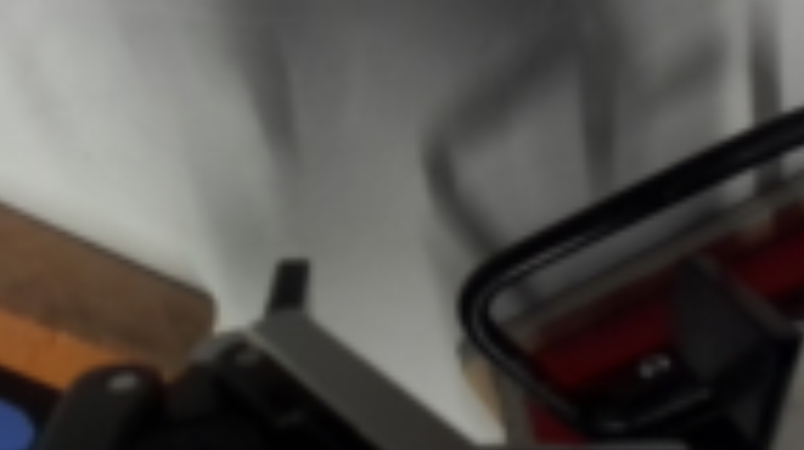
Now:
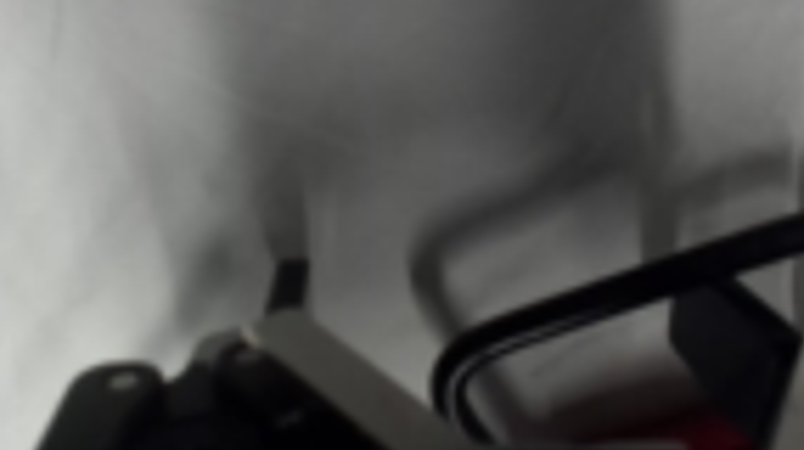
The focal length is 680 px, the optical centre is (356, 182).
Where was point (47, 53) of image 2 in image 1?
out of view
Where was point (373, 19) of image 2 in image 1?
out of view
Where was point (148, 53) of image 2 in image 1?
out of view
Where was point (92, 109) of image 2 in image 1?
out of view
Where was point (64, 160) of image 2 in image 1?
out of view
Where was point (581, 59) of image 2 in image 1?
out of view
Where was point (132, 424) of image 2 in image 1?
on the gripper
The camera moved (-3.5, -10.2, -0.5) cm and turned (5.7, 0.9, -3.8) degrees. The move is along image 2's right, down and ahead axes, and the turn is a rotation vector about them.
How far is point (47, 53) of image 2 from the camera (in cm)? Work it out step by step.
In image 1: out of view, so can't triangulate
Depth by eye ≈ 15.4 cm
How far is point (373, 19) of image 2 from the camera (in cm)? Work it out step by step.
In image 1: out of view, so can't triangulate
Depth by eye ≈ 15.1 cm
